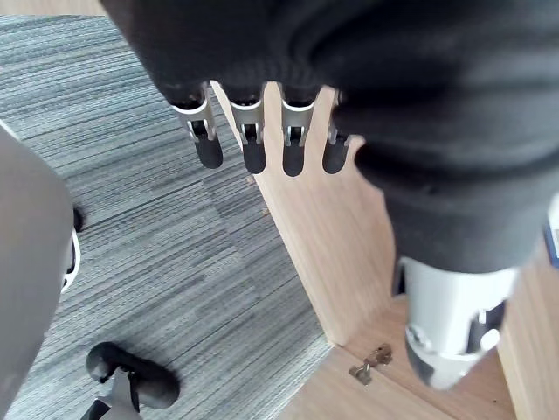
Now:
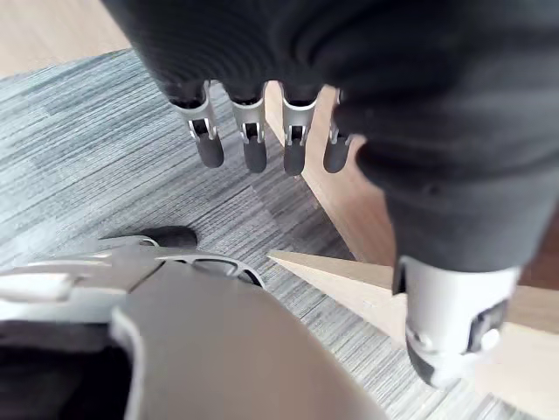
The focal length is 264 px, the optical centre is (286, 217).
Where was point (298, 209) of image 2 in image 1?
[246, 211]
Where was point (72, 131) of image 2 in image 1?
[6, 91]
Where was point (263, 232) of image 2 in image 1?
[207, 229]
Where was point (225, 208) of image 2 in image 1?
[171, 200]
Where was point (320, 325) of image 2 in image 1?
[252, 326]
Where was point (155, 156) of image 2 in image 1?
[99, 133]
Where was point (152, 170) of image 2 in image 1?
[93, 147]
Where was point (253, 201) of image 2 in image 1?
[202, 197]
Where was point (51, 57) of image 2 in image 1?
out of view
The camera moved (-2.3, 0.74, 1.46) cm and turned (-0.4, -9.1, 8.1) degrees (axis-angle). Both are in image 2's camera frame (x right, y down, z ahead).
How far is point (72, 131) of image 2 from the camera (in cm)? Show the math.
Match in image 1: (6, 91)
Lens distortion: small
Corrected for the turn = (6, 91) rotated by (0.4, 9.1, -8.1) degrees = (70, 139)
Shift in y = 139 - 131 = 8 px, too small to triangulate
Depth by eye ~ 51.0 cm
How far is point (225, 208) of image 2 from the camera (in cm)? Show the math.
Match in image 1: (171, 200)
Lens distortion: small
Corrected for the turn = (171, 200) rotated by (0.4, 9.1, -8.1) degrees = (217, 212)
Shift in x = 217 - 225 = -8 px, too small to triangulate
Depth by eye ~ 58.4 cm
